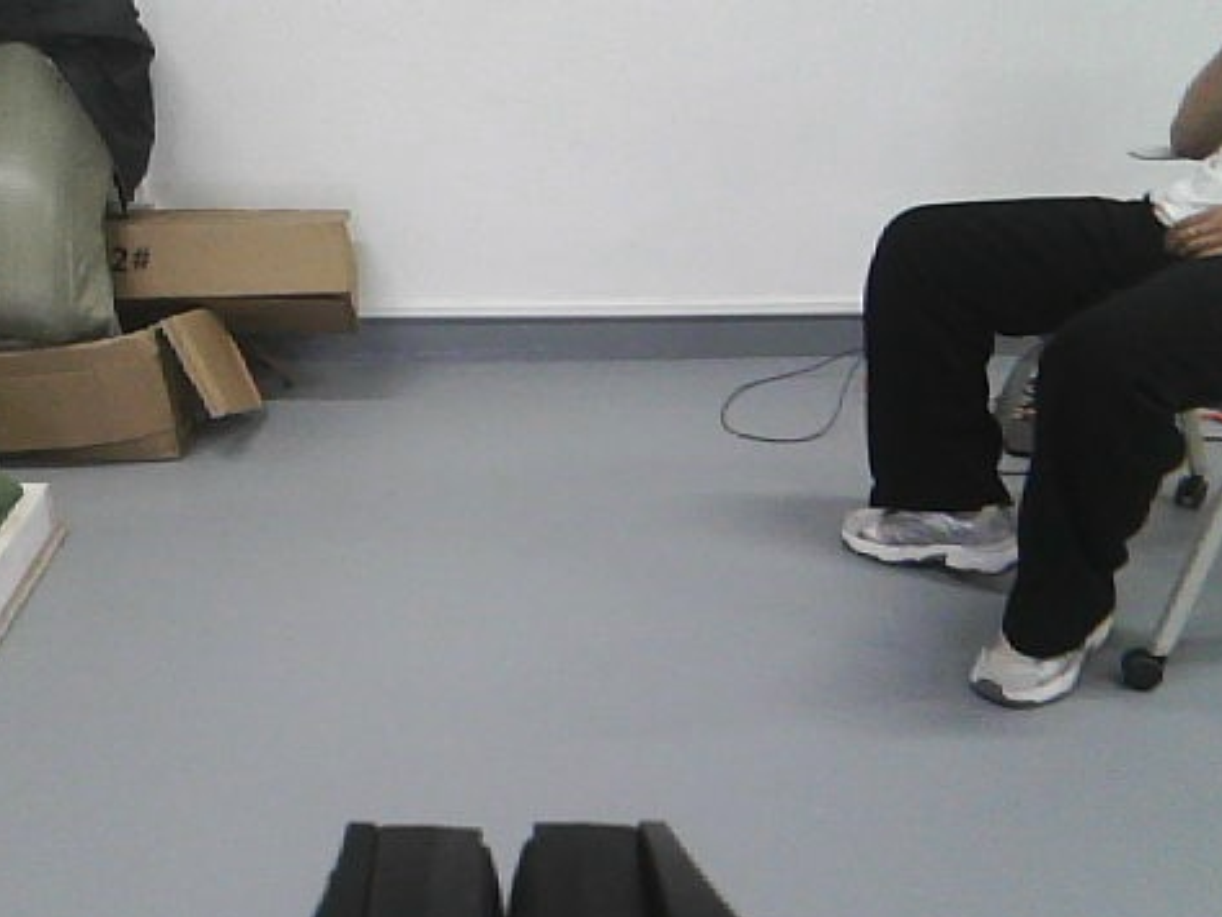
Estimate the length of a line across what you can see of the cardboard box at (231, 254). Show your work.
Physical span ≈ 23.8 cm
Edges: (231, 210), (231, 329)
Span in the image = 329 - 210 = 119 px
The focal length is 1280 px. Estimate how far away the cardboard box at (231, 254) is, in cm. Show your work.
Depth = focal length × physical span / span in the image = 1280 × 23.8 / 119 = 256.0 cm
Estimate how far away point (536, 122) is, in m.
2.682
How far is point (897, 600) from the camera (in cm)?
198.1
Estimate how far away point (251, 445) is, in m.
2.549
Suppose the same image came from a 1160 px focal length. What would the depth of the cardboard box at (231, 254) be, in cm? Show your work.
Depth = focal length × physical span / span in the image = 1160 × 23.8 / 119 = 232.0 cm
